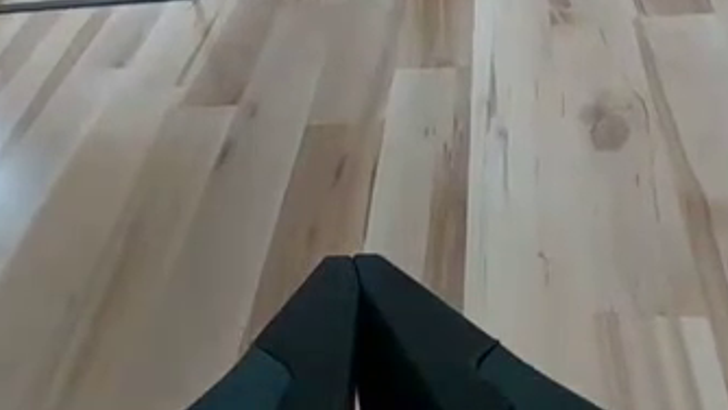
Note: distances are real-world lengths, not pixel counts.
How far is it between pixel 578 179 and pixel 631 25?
132 mm

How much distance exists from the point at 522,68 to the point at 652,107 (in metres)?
0.072

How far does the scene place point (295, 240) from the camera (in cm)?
32.5

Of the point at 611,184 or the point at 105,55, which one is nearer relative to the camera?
the point at 611,184

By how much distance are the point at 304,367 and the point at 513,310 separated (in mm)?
226

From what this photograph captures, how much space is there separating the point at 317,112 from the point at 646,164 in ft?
0.550

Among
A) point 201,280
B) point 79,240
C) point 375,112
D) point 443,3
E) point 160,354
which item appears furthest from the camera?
point 443,3

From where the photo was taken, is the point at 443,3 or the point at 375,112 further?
the point at 443,3

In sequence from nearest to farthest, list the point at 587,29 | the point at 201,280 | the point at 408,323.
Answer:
the point at 408,323
the point at 201,280
the point at 587,29

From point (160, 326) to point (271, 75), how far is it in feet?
0.602

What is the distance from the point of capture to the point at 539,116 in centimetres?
36.5

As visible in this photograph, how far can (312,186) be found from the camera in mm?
349

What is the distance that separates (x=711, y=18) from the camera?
0.405m

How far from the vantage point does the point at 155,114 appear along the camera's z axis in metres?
0.411

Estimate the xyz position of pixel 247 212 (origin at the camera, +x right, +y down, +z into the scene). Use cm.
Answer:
(-5.7, 0.4, 34.2)

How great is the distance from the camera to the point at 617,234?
0.306 meters

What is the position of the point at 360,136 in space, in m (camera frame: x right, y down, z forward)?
(-0.003, -0.036, 0.372)

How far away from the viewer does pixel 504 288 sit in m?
0.293

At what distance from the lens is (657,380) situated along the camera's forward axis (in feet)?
0.847

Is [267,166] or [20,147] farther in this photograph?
[20,147]

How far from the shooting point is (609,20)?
41.7cm

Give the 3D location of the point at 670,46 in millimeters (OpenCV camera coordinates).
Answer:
(164, -86, 392)

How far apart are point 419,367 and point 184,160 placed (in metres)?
0.323
